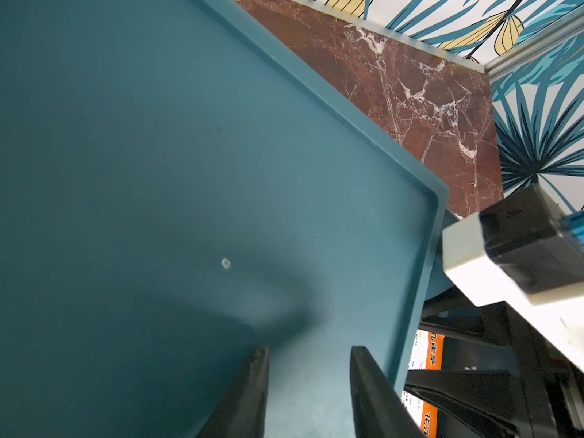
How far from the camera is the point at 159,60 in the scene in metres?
0.094

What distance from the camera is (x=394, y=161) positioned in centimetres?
12.8

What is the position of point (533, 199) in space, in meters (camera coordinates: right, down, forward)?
(0.101, -0.008, 0.095)

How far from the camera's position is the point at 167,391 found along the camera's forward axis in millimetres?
83

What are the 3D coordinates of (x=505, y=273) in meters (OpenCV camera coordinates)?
(0.087, 0.021, 0.094)

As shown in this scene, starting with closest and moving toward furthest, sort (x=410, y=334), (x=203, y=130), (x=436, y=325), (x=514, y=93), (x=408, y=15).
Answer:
(x=203, y=130) < (x=410, y=334) < (x=436, y=325) < (x=408, y=15) < (x=514, y=93)

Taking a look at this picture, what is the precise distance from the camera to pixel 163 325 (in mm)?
85

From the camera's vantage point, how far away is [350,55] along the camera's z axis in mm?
414

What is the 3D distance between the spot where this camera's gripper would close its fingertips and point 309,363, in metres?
0.010

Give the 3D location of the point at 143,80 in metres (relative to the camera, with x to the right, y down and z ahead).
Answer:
(-0.053, -0.047, 0.091)

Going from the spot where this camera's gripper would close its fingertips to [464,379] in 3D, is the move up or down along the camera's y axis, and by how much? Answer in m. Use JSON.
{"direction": "down", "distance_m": 0.039}

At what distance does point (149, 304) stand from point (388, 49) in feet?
1.791

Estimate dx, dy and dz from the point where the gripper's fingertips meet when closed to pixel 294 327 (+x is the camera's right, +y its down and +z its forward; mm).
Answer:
(-5, -8, 7)

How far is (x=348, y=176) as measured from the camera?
0.389 feet

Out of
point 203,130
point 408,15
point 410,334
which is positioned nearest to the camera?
point 203,130

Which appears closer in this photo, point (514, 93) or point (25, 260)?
point (25, 260)

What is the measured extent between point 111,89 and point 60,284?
61 mm

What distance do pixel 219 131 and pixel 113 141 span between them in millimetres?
35

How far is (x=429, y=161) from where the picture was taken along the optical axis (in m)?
0.470

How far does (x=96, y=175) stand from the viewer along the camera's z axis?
8.4 centimetres

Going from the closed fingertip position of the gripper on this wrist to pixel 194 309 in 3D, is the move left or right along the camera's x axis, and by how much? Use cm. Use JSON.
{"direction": "left", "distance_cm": 4.1}

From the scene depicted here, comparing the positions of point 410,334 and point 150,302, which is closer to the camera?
point 150,302

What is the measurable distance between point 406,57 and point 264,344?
562mm

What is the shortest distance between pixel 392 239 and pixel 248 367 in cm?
8.7

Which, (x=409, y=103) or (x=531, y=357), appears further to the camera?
(x=409, y=103)

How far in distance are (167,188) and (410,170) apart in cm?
11.7

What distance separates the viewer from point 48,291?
7.6cm
